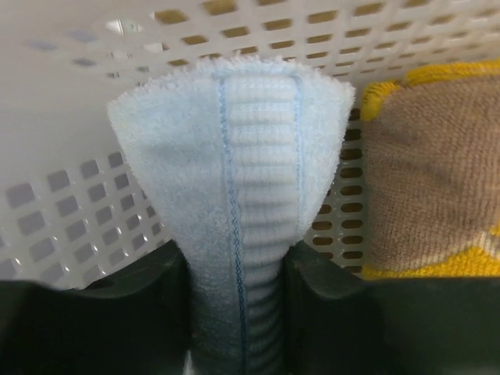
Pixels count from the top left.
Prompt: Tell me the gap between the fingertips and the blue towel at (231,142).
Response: 72 mm.

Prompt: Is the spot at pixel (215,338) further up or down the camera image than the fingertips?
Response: Down.

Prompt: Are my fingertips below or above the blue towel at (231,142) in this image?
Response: Below.

